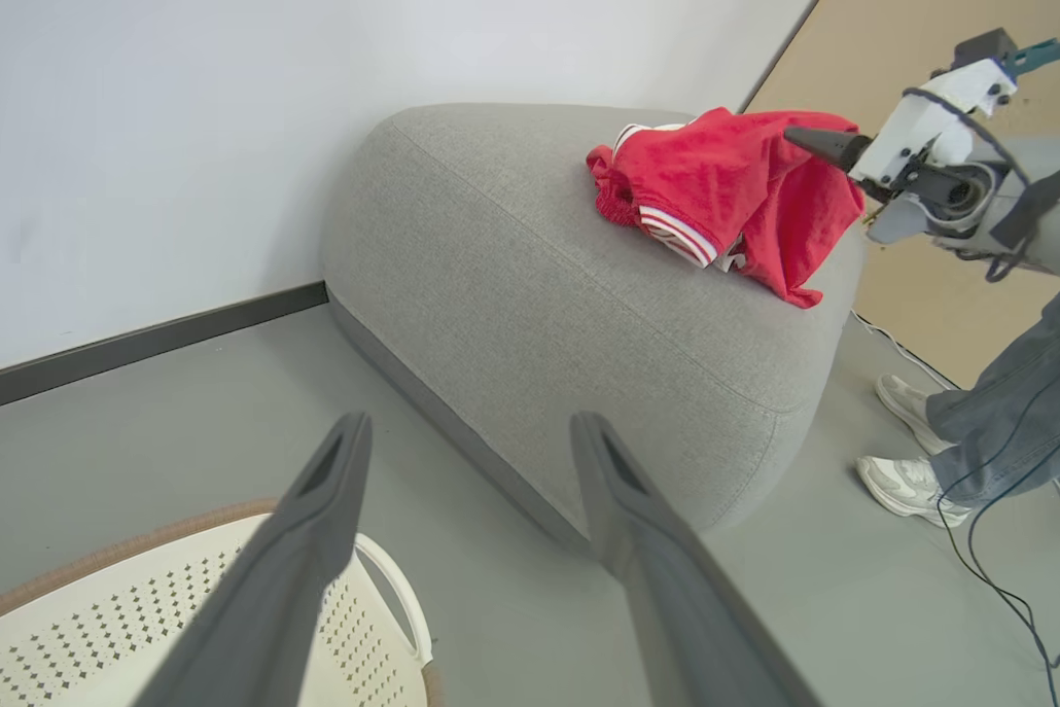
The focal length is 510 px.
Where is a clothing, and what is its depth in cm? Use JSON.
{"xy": [703, 181], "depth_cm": 40.6}
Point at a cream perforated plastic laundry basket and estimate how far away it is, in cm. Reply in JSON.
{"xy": [44, 667], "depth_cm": 32.9}
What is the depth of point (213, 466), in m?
0.538
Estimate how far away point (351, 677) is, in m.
0.425
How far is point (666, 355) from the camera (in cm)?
41.9
